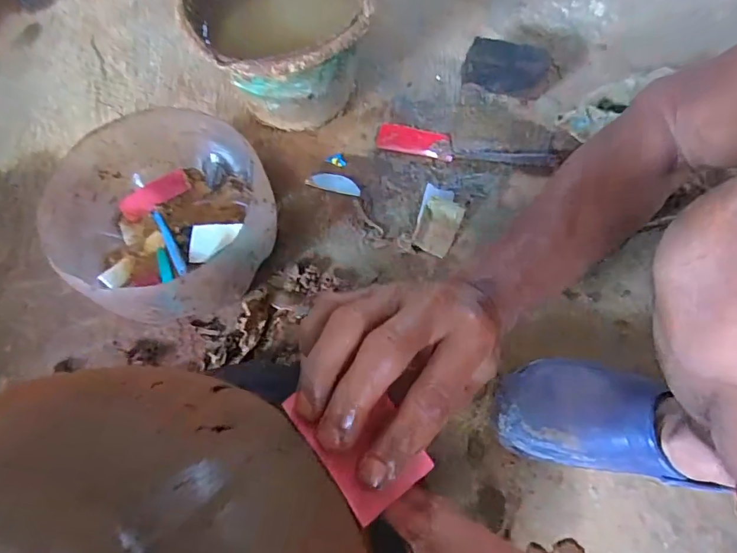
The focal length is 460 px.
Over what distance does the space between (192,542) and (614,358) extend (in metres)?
0.52

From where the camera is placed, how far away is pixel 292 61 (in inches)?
20.44

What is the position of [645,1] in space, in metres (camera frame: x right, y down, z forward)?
(0.463, -0.460, 0.764)

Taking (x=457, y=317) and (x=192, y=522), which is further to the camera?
(x=457, y=317)

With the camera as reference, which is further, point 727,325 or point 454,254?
point 454,254

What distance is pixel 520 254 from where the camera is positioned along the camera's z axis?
328 mm

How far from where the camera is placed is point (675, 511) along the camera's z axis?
467 millimetres

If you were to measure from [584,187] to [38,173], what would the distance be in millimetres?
757

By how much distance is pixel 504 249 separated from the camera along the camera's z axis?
1.092 ft

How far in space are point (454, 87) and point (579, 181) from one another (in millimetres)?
429

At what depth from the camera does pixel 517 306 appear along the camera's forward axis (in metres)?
0.32

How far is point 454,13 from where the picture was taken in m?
0.78

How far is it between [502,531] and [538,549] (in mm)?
38

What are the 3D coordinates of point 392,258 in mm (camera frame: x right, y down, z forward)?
(31, -24, 597)

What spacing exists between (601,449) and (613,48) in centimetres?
61.7

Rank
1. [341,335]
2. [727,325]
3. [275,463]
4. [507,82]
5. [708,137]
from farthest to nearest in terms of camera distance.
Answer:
1. [507,82]
2. [708,137]
3. [341,335]
4. [275,463]
5. [727,325]

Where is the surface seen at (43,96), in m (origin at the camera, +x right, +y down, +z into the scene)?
(-0.527, -0.292, 0.741)

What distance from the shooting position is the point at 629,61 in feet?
2.35

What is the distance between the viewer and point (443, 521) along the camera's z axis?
21.9cm

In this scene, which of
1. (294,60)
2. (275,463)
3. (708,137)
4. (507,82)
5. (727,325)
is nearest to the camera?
(727,325)

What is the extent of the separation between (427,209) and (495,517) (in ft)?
1.21

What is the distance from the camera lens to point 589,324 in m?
0.55
